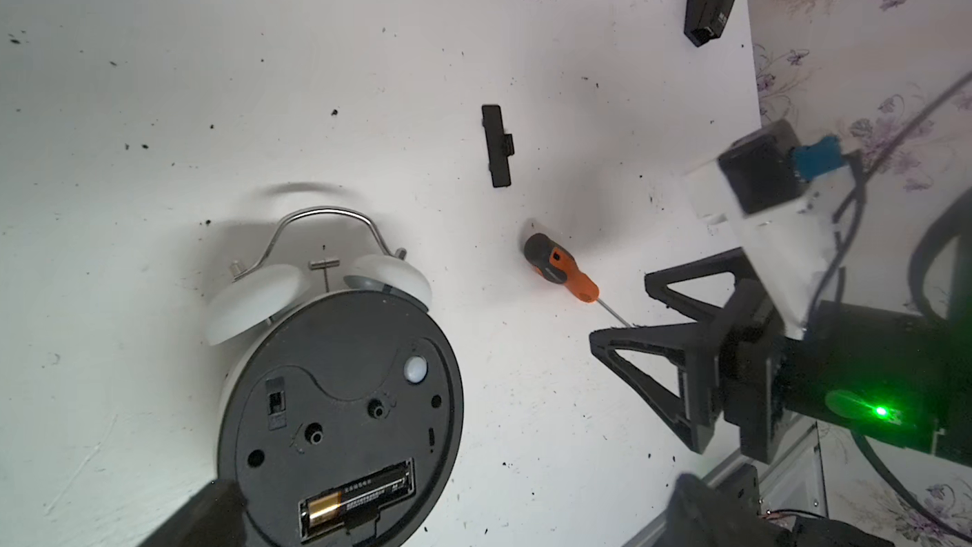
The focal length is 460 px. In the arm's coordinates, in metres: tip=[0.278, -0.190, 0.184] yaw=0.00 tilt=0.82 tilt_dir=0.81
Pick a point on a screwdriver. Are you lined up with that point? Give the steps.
Screwdriver: at (549, 256)
Going straight down, the gripper lands at: (283, 390)
Offset right in the image ≈ 0.191 m
Offset up in the image ≈ 0.058 m
Image right, in the arm's axes = (cos(yaw), sin(yaw)) = (cos(0.00), sin(0.00)) = (1.000, 0.000)
Image up, in the arm's axes = (-sin(yaw), cos(yaw)) = (0.000, 1.000)
Move = offset right * image right + offset up * image up = 0.191 * (1.000, 0.000) + 0.058 * (0.000, 1.000) = (0.191, 0.058) m
Target = tip + move = (0.278, -0.190) + (0.191, 0.058) = (0.469, -0.132) m
Length of the move = sqrt(0.191^2 + 0.058^2) = 0.200 m
Lined up (within 0.02 m)? 0.200 >= 0.02, so no
